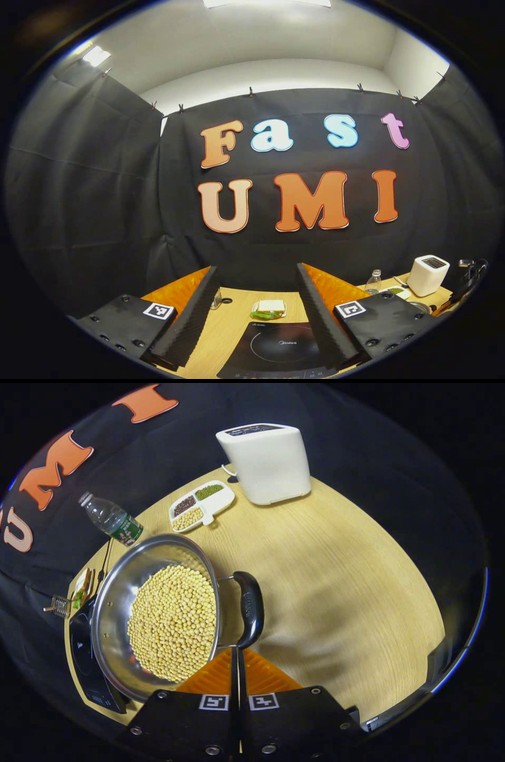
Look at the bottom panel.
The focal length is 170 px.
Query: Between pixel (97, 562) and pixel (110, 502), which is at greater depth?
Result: Pixel (97, 562)
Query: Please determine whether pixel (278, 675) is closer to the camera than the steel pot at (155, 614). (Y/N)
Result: Y
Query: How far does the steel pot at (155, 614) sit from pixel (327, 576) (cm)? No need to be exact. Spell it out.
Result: Twenty-five centimetres
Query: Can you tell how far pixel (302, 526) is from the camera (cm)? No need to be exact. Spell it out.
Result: Twenty-three centimetres
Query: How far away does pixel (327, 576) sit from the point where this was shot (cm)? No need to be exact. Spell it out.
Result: Nineteen centimetres
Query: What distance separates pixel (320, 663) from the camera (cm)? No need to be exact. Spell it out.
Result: Fourteen centimetres
